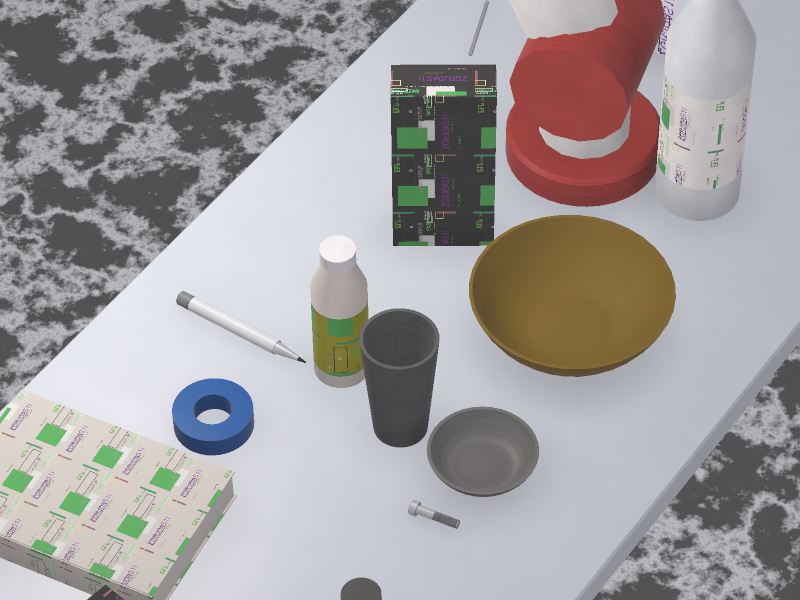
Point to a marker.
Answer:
[235,325]

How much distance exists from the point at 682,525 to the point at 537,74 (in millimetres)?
777

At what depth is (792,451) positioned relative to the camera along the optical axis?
10.664ft

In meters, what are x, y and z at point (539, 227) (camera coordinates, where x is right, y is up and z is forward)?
(0.121, 0.063, 2.580)

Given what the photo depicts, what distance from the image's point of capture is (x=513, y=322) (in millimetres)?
2562

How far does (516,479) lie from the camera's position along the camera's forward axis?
2.45 m

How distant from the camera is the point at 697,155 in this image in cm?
258.6

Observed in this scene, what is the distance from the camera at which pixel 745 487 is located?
321.8 centimetres

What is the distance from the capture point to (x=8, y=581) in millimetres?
2393

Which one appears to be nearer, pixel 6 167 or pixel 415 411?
pixel 415 411

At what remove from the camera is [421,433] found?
247.7 cm

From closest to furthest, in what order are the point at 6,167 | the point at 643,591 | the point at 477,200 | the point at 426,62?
the point at 477,200
the point at 426,62
the point at 643,591
the point at 6,167

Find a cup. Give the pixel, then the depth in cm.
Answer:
(399, 373), 239.5 cm

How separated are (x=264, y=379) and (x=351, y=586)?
38.6 centimetres

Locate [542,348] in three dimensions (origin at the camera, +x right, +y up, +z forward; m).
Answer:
(0.122, -0.041, 2.546)

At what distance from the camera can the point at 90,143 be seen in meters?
3.57

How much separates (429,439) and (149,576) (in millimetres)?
265

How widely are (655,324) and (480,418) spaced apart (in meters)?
0.17

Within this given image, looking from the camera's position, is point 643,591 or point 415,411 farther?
point 643,591
